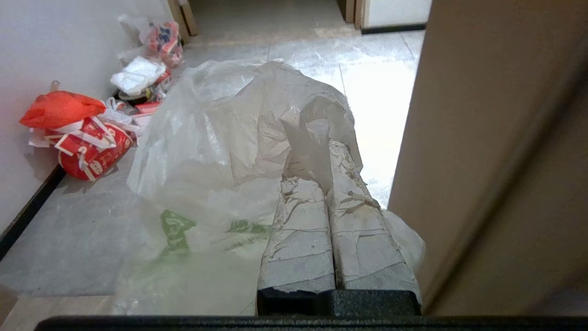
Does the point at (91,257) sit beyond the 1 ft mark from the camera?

yep

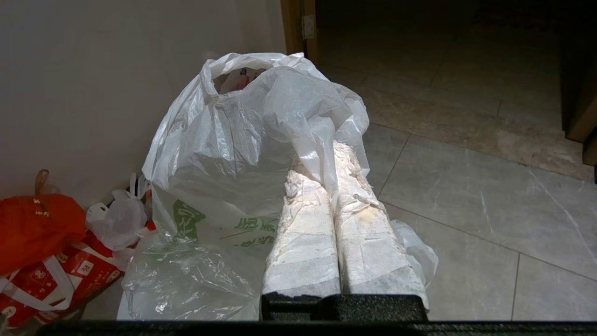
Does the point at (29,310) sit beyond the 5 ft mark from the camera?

nope

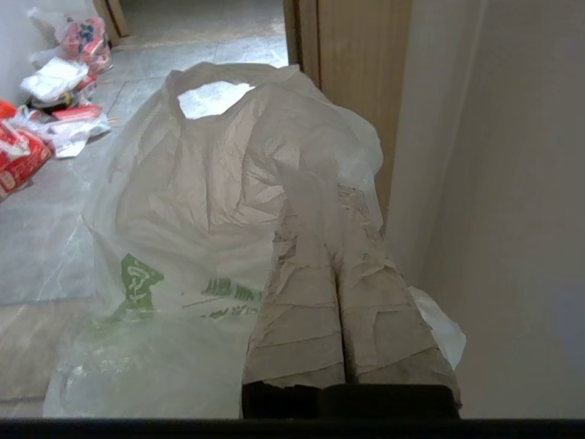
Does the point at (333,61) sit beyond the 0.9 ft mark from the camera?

yep

